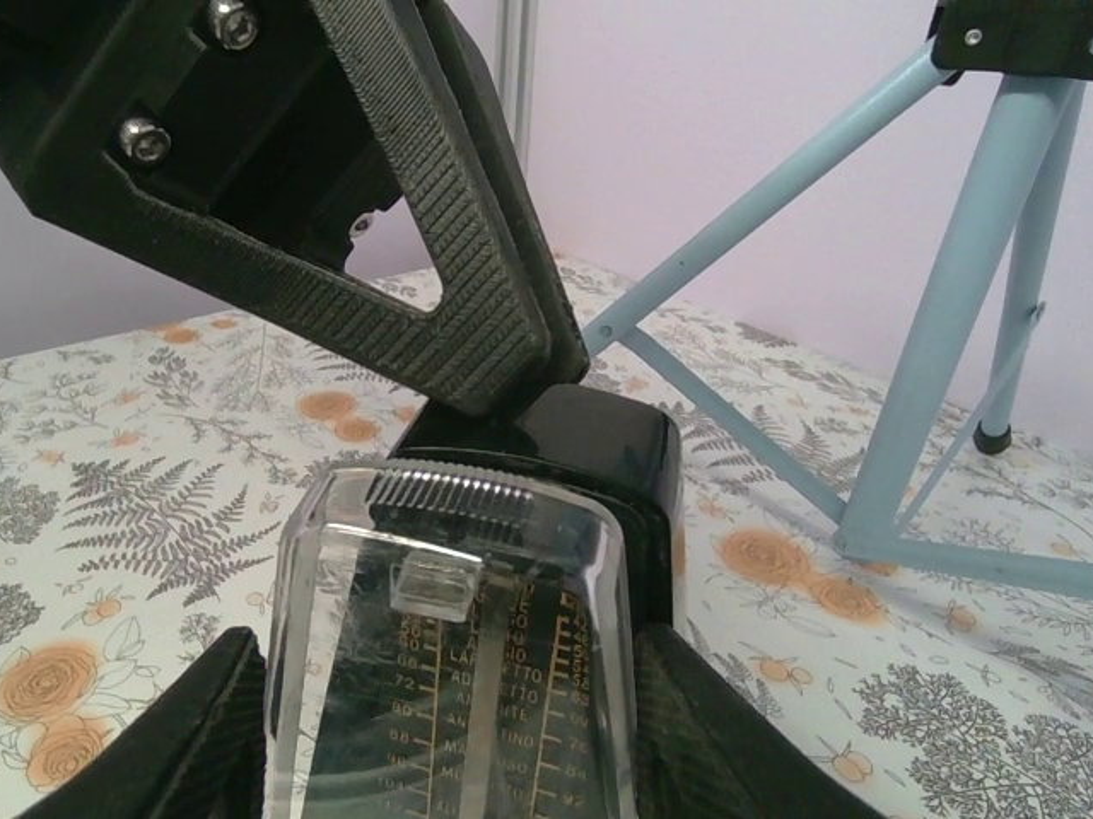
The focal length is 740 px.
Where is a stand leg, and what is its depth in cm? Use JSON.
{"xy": [1028, 103], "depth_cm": 22.6}
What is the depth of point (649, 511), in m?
0.089
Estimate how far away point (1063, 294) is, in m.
0.455
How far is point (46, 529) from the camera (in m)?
0.388
